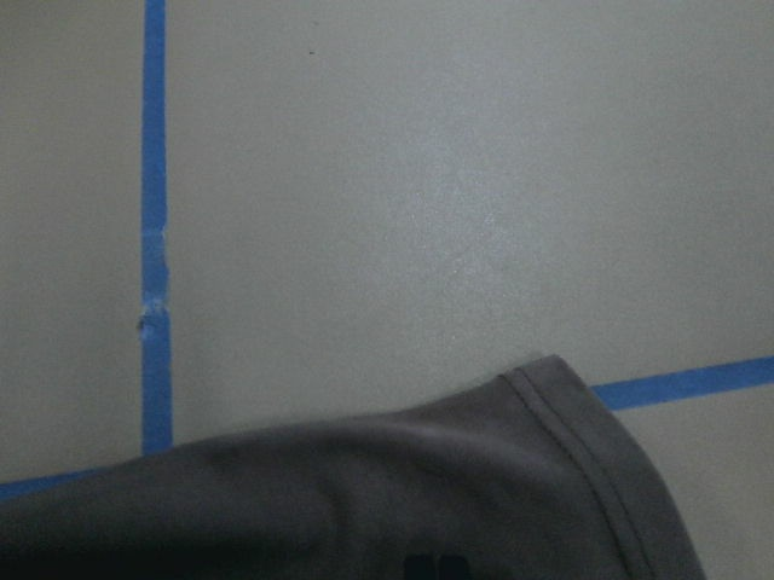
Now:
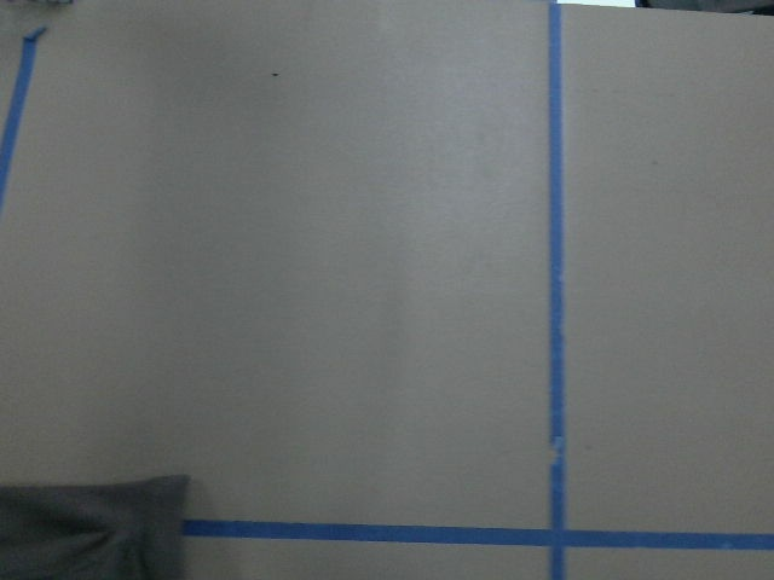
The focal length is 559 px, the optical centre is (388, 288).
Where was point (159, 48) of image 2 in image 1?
out of view
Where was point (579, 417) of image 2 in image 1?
out of view
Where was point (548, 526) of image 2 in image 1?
out of view
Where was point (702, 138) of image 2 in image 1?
out of view
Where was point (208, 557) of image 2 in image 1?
[657, 441]
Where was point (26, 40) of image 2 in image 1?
out of view
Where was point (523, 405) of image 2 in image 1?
out of view
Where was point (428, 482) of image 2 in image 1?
out of view
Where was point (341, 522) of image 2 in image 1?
out of view
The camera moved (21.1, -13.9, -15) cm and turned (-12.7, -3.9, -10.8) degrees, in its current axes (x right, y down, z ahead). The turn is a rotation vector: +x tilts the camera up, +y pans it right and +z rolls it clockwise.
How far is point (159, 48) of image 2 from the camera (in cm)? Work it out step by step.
Same point in image 1: out of view, so can't triangulate
Depth by eye ≈ 42.6 cm
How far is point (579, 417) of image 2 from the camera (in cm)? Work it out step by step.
Same point in image 1: out of view, so can't triangulate
Depth by eye ≈ 37.7 cm
